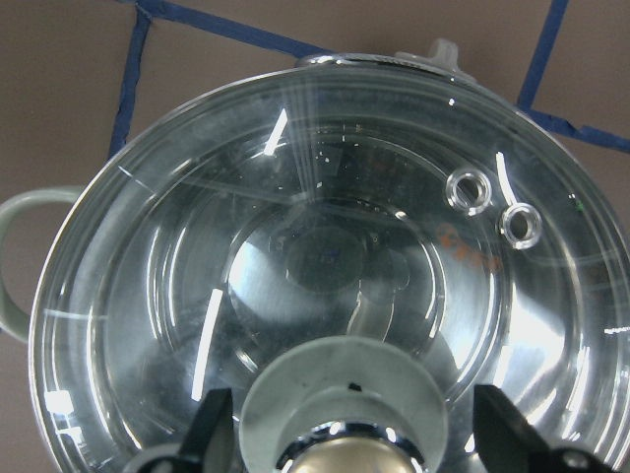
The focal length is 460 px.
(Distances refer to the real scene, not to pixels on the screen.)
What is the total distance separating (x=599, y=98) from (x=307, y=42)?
0.189 m

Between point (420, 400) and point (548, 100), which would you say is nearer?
point (420, 400)

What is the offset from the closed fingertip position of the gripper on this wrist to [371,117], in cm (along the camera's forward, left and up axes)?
(1.0, -0.9, 10.2)

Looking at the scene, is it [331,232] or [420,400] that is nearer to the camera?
[420,400]

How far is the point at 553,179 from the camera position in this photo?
0.170 meters

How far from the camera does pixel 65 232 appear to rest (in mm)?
163

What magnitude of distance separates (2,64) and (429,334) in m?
0.314

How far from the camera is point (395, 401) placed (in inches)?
5.71

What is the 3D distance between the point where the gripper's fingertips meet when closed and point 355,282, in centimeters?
12.3

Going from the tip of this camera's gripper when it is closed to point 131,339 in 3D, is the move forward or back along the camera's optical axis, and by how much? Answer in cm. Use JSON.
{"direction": "forward", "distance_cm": 4.7}

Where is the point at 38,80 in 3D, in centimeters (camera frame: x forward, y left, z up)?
(28.5, 17.4, 9.8)

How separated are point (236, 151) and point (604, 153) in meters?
0.251

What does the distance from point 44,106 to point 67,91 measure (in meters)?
0.018

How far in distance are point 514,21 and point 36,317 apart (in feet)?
0.978

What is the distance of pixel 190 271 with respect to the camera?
0.807 ft

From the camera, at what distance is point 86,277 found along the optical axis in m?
0.176

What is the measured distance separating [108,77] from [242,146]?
0.163 metres

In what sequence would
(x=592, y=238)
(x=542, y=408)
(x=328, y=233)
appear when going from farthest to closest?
(x=328, y=233) → (x=542, y=408) → (x=592, y=238)

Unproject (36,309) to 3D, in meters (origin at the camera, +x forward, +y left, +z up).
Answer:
(0.165, 0.102, -0.027)

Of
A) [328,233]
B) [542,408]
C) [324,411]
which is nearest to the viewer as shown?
[324,411]

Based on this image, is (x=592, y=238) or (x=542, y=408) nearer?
(x=592, y=238)

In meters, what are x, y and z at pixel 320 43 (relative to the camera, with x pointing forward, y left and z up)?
(0.282, -0.002, 0.119)

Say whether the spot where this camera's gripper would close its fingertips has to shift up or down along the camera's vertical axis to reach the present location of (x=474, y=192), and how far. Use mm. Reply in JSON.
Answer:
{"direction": "up", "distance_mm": 76}

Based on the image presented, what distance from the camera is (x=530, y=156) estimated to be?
0.168 m

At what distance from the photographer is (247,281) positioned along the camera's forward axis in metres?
0.274

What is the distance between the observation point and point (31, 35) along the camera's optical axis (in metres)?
0.279

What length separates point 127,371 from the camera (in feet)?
0.675
